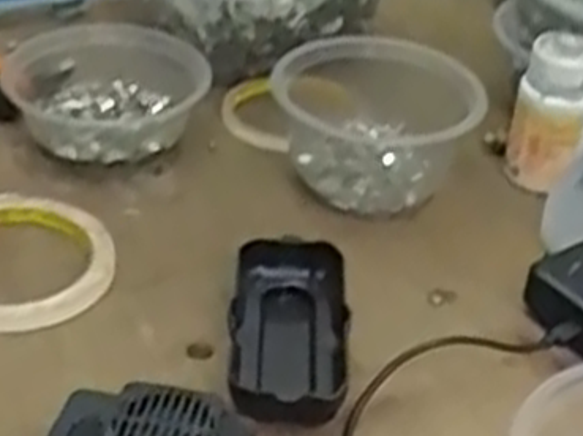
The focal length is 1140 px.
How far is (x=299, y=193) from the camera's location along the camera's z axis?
2.020 feet

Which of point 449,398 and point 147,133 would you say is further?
point 147,133

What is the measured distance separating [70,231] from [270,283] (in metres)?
0.110

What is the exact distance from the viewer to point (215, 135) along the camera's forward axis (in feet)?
2.144

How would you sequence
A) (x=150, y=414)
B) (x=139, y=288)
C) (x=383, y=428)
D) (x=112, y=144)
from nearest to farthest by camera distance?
1. (x=150, y=414)
2. (x=383, y=428)
3. (x=139, y=288)
4. (x=112, y=144)

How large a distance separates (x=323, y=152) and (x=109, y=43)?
0.149 meters

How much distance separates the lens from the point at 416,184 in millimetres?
634

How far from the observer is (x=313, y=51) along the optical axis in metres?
0.623

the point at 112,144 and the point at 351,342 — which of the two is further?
the point at 112,144

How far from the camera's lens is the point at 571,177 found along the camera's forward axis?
64.5 centimetres

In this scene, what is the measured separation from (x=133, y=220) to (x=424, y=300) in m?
0.162

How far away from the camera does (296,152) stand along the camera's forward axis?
64.0 cm

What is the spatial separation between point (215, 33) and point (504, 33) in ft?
0.578

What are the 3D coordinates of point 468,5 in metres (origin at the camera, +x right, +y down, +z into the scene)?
(0.130, -0.157, 0.844)

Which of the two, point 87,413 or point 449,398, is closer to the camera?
point 87,413

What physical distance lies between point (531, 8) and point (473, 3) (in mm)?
182

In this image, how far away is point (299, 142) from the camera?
638mm

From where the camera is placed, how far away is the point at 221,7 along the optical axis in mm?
693

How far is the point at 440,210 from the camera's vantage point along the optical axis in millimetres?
622

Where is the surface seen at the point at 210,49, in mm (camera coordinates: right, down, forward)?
(-50, -103, 707)

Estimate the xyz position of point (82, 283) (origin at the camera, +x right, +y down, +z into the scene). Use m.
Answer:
(-0.099, 0.031, 0.545)

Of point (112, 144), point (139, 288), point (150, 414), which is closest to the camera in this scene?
point (150, 414)

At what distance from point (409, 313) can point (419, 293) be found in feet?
0.058
